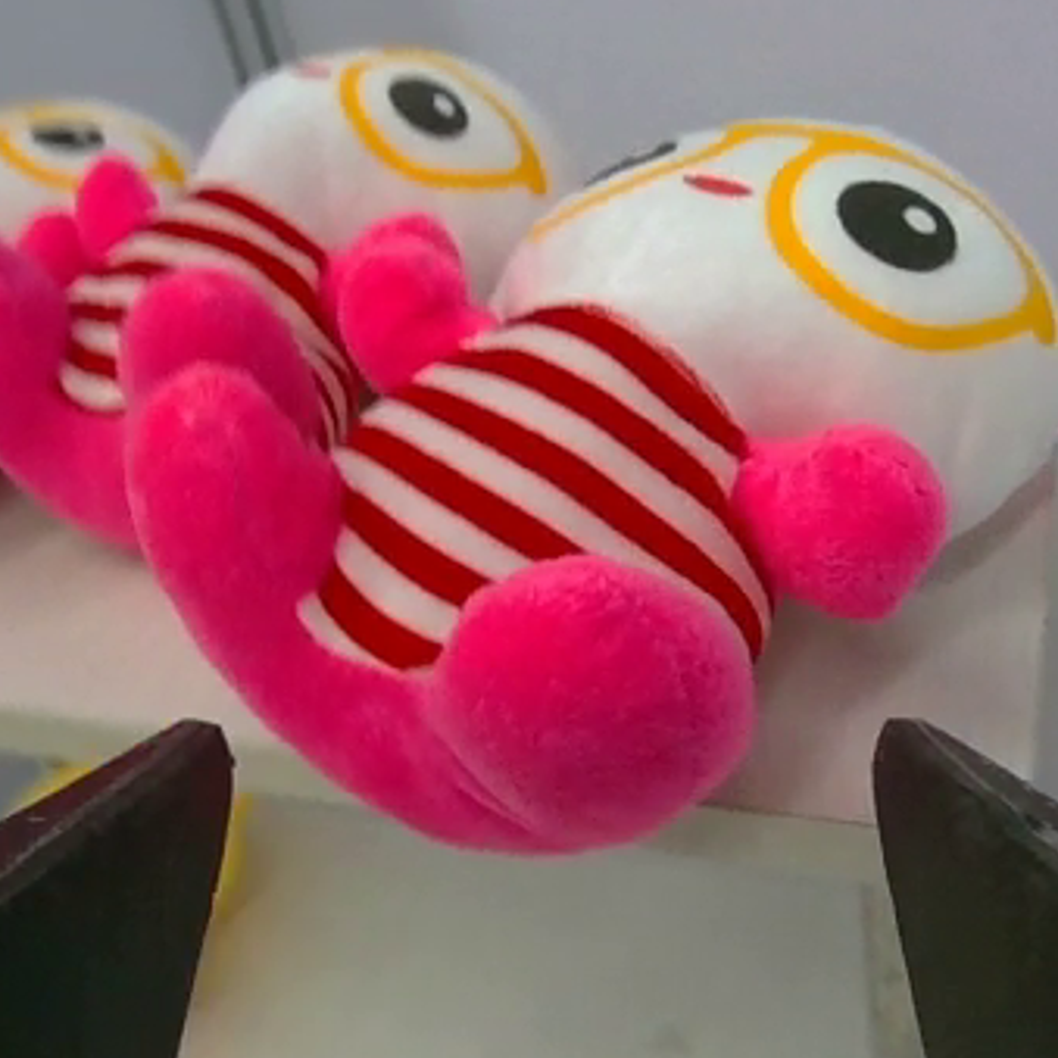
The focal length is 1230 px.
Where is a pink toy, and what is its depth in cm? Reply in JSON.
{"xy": [775, 357], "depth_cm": 20.3}
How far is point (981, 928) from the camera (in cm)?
11.4
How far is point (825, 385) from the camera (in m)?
0.203
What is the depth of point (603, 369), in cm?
20.2
